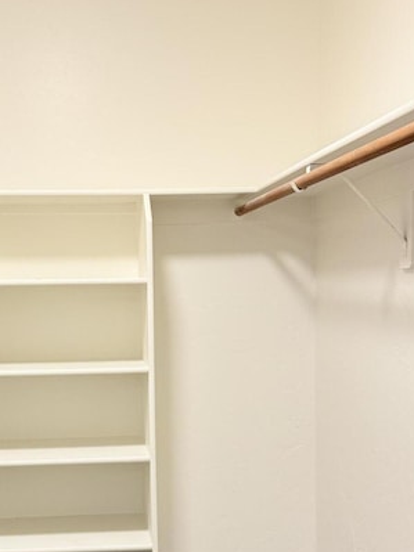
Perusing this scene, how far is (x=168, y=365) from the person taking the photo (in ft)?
9.61

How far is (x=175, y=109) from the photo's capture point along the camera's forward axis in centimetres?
297

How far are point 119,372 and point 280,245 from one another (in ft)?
2.78

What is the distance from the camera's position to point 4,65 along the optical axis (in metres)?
2.87

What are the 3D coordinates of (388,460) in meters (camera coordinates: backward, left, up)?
(-2.32, -0.55, -0.56)

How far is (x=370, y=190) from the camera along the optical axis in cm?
254

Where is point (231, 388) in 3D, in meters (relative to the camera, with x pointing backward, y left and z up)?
(-2.97, -0.10, -0.44)

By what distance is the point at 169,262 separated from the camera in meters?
2.95

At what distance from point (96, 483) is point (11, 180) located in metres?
1.20

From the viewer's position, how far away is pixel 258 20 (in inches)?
119

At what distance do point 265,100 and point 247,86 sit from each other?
0.28ft

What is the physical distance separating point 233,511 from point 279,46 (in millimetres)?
1809

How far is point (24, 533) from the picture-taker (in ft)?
8.64

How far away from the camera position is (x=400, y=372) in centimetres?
225

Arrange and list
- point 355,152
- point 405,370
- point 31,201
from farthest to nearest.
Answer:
1. point 31,201
2. point 405,370
3. point 355,152

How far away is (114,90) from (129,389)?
3.72ft

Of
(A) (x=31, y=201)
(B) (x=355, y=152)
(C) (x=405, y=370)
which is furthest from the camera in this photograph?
(A) (x=31, y=201)

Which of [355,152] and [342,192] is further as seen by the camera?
[342,192]

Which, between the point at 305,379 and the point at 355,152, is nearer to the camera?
the point at 355,152

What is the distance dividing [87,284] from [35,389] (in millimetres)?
502

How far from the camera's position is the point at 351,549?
8.59 ft

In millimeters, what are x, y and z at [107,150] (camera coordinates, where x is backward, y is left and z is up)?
(-2924, 382, 471)

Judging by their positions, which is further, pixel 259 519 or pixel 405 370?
pixel 259 519
